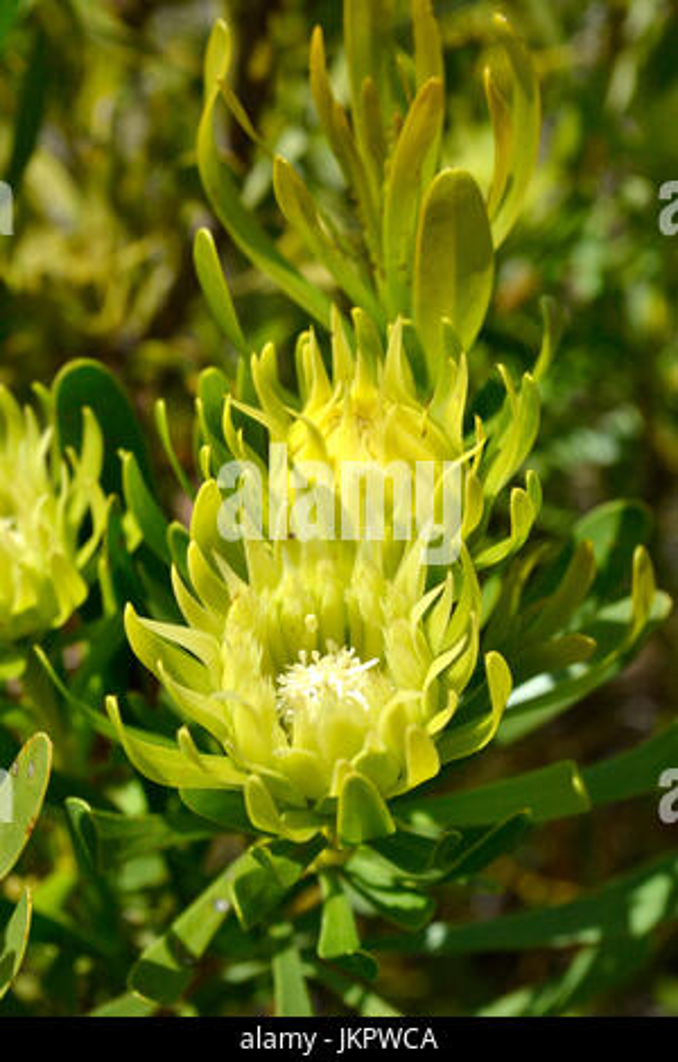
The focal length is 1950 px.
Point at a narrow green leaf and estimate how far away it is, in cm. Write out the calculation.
Location: (410, 190)
Endpoints: (392, 312), (428, 82)
Apparent span = √((428 - 392)² + (312 - 82)²) = 233 px
Physical span ≈ 3.1 cm
Depth = focal length · physical span / apparent span = 1950 · 3.1 / 233 = 25.9 cm
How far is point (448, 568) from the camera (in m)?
0.25
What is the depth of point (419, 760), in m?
0.23
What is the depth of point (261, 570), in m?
0.25
